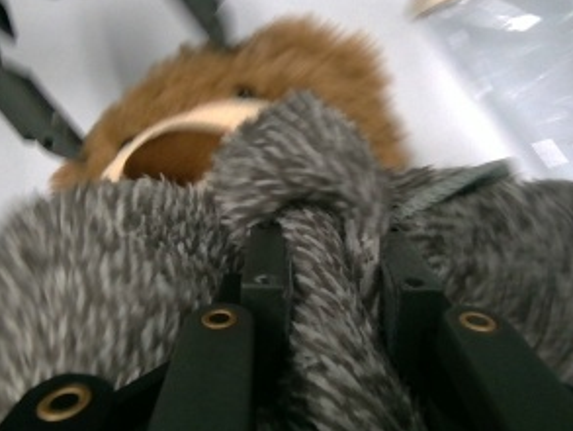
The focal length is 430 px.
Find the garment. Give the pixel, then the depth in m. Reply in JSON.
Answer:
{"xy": [327, 239], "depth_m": 0.088}

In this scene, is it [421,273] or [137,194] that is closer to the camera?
[421,273]

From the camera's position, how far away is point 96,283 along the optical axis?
8.3 cm

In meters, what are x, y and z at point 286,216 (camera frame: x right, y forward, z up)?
(0.000, 0.093, 0.000)

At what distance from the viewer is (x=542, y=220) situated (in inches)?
3.82

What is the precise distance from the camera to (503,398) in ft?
0.17

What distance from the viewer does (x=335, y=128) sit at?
105 mm

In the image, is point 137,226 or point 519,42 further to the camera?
point 519,42

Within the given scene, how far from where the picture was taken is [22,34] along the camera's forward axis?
12.11 inches

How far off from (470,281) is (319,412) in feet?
0.16

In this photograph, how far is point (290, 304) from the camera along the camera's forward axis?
78 mm

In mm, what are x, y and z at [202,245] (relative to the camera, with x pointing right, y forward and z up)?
(-19, 94, -7)

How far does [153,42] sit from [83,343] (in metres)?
0.26

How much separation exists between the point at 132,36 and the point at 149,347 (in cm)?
27.4

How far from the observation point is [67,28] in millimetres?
304

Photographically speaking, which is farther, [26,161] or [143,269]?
[26,161]

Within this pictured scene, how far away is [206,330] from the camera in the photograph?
0.215ft
